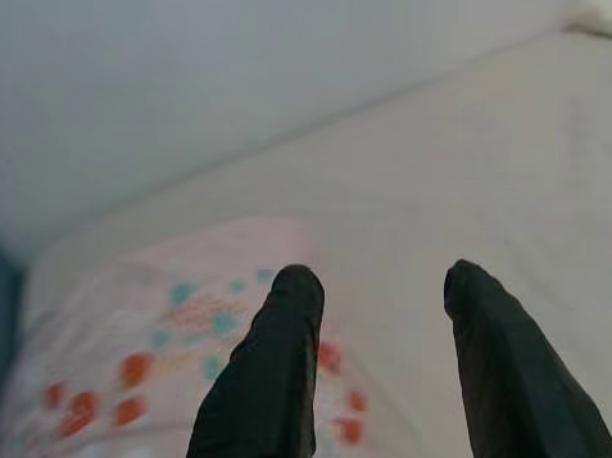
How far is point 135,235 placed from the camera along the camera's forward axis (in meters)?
0.88

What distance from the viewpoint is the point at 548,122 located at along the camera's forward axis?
2.869 ft

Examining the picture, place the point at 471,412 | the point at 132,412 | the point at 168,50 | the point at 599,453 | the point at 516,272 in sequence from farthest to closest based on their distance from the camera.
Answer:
the point at 168,50, the point at 516,272, the point at 132,412, the point at 471,412, the point at 599,453

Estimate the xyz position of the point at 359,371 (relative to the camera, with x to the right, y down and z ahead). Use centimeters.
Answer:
(6.1, 15.9, 59.0)

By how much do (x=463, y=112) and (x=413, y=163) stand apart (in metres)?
0.18

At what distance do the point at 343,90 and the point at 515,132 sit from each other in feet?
1.11

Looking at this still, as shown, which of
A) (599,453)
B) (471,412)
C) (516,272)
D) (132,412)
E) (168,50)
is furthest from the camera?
(168,50)

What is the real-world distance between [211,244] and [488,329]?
1.859 feet

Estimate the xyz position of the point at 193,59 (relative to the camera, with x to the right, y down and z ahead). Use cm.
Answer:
(-18.8, -28.4, 88.3)

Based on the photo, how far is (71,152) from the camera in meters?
0.89

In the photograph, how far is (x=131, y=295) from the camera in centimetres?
56.5

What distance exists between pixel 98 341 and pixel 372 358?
287 mm

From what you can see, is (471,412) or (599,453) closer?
(599,453)

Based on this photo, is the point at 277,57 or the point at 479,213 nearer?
the point at 479,213

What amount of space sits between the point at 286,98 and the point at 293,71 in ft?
0.17

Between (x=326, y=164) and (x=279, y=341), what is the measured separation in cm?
83.9

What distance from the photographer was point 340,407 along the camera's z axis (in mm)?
469

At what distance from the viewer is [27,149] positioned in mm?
871

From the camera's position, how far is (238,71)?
3.016ft

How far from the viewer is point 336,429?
446mm

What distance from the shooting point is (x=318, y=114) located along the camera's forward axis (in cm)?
102.8

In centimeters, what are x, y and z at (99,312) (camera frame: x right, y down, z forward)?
(-21.1, 8.5, 55.8)

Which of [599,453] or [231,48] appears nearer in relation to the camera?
[599,453]
